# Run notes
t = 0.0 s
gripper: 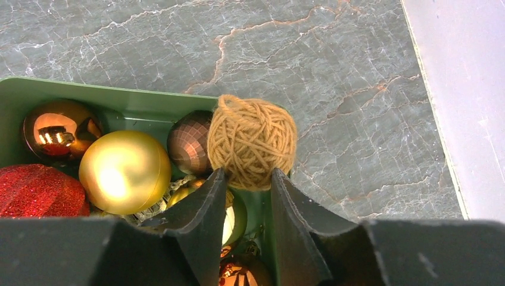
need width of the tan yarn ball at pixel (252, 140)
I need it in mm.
52 millimeters.
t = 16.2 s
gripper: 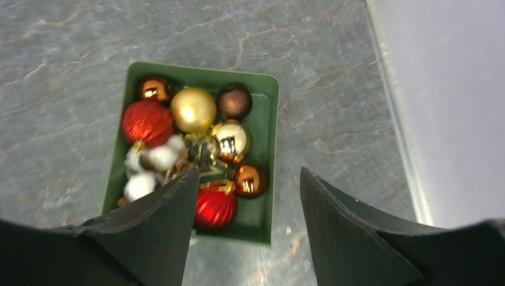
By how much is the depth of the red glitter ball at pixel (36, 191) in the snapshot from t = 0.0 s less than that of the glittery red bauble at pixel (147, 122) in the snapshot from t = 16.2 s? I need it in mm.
151 millimeters.
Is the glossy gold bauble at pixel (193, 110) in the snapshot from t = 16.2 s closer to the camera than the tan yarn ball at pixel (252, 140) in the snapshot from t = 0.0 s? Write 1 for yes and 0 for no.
0
